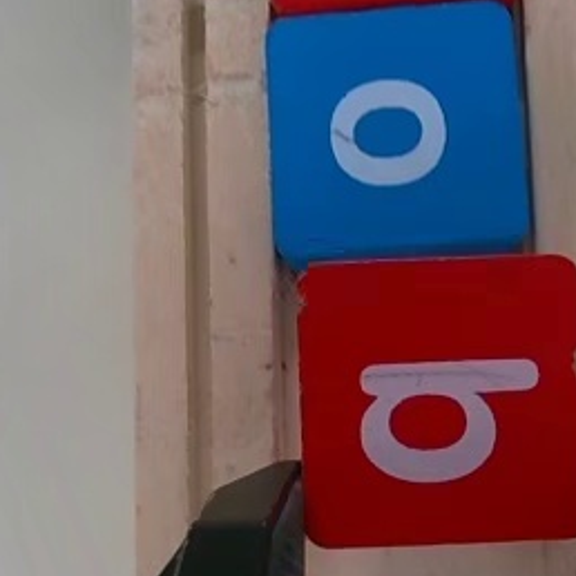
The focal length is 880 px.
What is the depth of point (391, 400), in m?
0.097
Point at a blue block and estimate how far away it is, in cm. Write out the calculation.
Pixel: (398, 106)
Opposite edges: (272, 142), (523, 123)
Span in the image = sqrt((523 - 272)^2 + (142 - 123)^2) = 252 px
True span ≈ 3.1 cm
Depth = focal length * true span / span in the image = 880 * 3.1 / 252 = 10.8 cm
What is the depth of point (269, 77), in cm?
10.7
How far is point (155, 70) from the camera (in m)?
0.121
